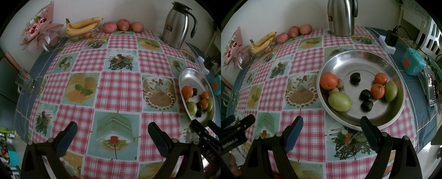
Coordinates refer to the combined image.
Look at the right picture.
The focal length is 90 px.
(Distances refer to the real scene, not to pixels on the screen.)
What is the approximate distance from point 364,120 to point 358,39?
36.8 centimetres

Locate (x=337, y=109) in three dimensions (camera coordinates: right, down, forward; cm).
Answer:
(1.2, 2.9, 16.9)

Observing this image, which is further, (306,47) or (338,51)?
(306,47)

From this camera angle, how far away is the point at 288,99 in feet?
0.72

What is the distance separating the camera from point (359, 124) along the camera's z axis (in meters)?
0.16

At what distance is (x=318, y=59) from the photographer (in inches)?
10.80

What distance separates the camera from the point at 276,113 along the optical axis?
0.671 ft

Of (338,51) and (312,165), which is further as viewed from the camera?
(338,51)

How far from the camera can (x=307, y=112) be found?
7.86 inches

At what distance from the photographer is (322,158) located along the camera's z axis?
0.464 feet

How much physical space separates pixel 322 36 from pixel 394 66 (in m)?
0.35

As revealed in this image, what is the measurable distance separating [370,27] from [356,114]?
0.56m

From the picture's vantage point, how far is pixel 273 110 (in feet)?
0.69

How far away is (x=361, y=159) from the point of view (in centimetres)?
13.0

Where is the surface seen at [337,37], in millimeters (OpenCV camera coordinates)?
(28, -267, 329)

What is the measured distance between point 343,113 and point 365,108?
0.05 meters

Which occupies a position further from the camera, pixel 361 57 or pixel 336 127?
pixel 361 57
